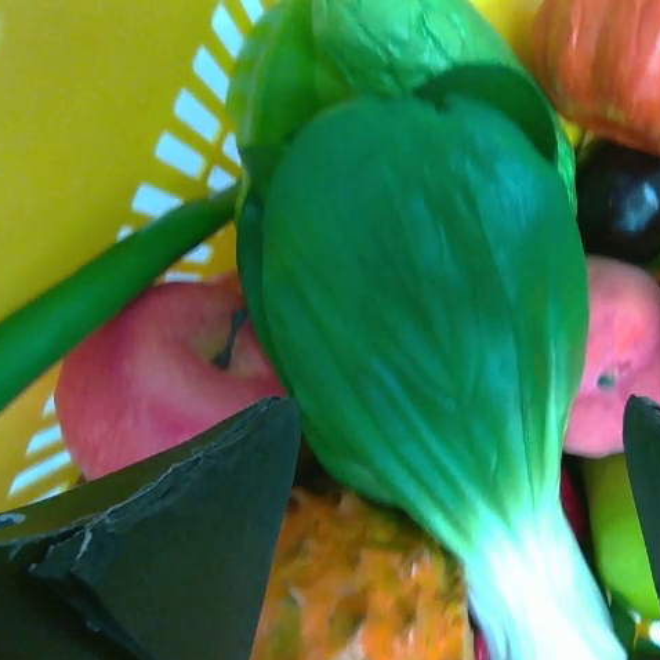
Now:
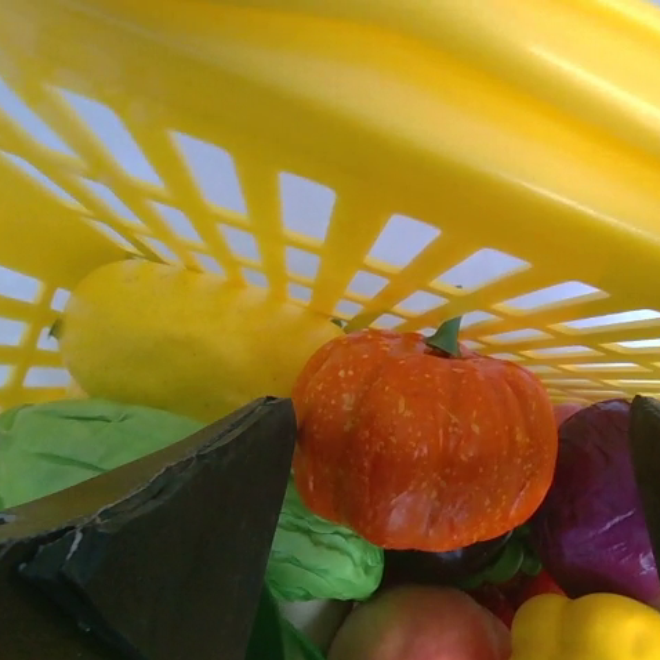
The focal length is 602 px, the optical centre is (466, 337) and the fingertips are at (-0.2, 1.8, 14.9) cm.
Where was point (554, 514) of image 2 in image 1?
out of view
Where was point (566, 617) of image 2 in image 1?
out of view
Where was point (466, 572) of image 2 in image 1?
[647, 252]
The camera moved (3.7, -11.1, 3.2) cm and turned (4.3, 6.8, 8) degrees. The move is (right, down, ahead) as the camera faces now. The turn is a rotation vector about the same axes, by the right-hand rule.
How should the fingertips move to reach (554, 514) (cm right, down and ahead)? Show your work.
In image 1: out of view, so can't triangulate
Depth by eye ≈ 20.3 cm
Right of the camera = (x - centre x) × depth / focal length = (554 - 466) × 20.3 / 602 = 3.0 cm
Down from the camera = (y - centre y) × depth / focal length = (514 - 337) × 20.3 / 602 = 6.0 cm
From the fingertips = (right, down, depth) - fingertips = (3.0, 6.0, 20.3) - (-0.2, 1.8, 14.9) = (3.2, 4.2, 5.4) cm
Is that point where the fingertips would close? no
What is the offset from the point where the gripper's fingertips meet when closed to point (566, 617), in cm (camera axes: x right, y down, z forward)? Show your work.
In image 1: out of view, so can't triangulate
Depth by eye ≈ 18.3 cm
Right of the camera = (x - centre x) × depth / focal length = (566 - 466) × 18.3 / 602 = 3.0 cm
Down from the camera = (y - centre y) × depth / focal length = (617 - 337) × 18.3 / 602 = 8.5 cm
From the fingertips = (right, down, depth) - fingertips = (3.0, 8.5, 18.3) - (-0.2, 1.8, 14.9) = (3.2, 6.7, 3.4) cm
Is that point where the fingertips would close? no
